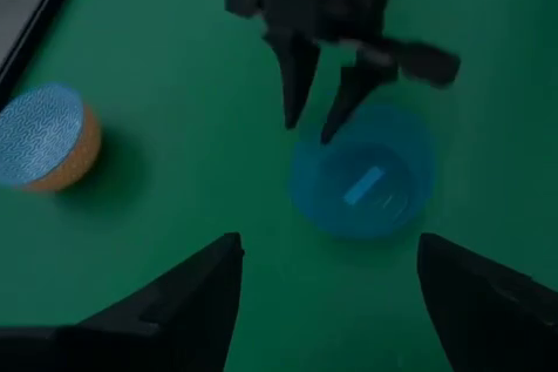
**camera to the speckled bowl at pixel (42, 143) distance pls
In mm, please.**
Somewhere near 391 mm.

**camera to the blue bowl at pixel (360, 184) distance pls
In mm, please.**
Somewhere near 363 mm.

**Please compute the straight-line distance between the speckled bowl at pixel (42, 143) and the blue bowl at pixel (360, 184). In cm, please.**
Estimated: 33.0 cm.

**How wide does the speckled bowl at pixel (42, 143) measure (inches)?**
Just about 4.4 in.

